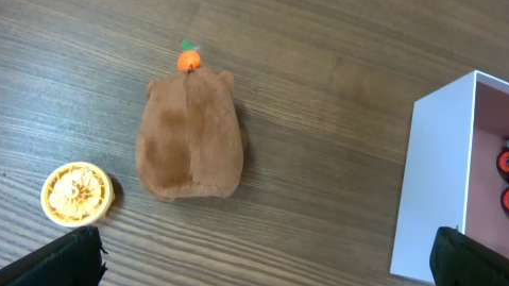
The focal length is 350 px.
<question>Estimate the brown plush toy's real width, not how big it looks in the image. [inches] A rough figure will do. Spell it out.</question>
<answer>three inches</answer>
